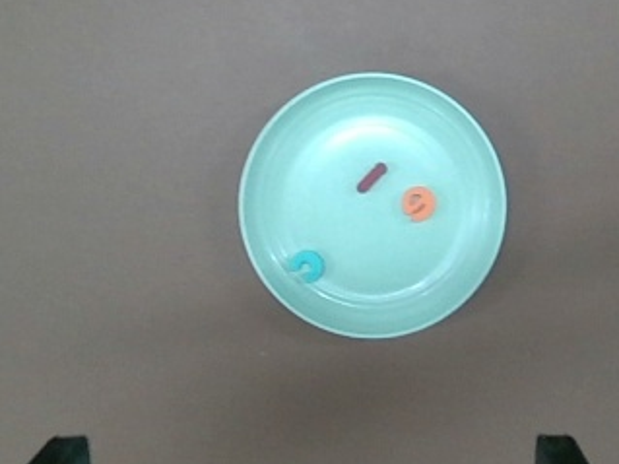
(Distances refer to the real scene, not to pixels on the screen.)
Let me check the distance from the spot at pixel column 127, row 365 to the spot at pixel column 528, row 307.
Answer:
Roughly 31.7 cm in a straight line.
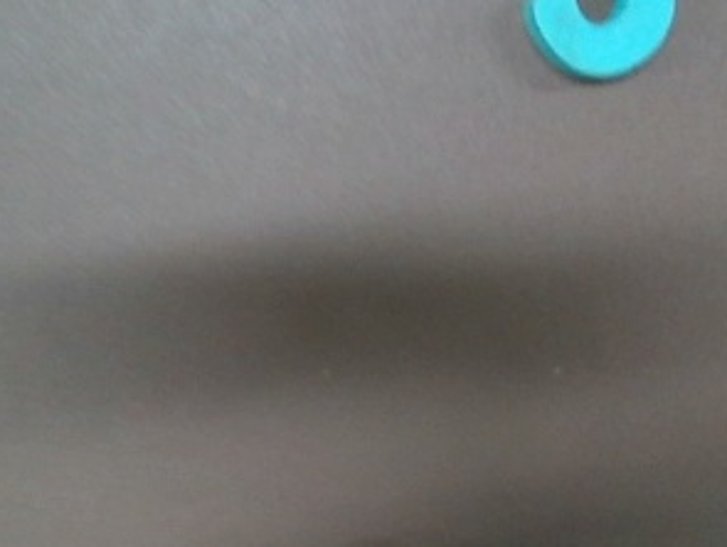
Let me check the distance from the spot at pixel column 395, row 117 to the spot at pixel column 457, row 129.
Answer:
Roughly 1.1 cm in a straight line.
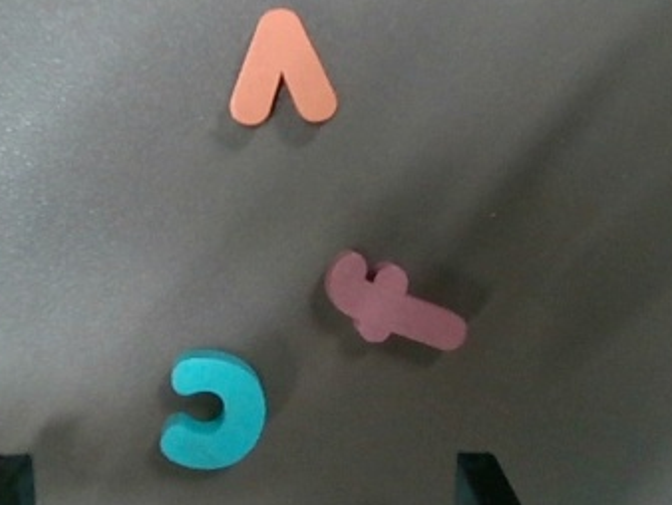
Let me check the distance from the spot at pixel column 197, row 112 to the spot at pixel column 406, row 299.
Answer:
Roughly 6.1 cm in a straight line.
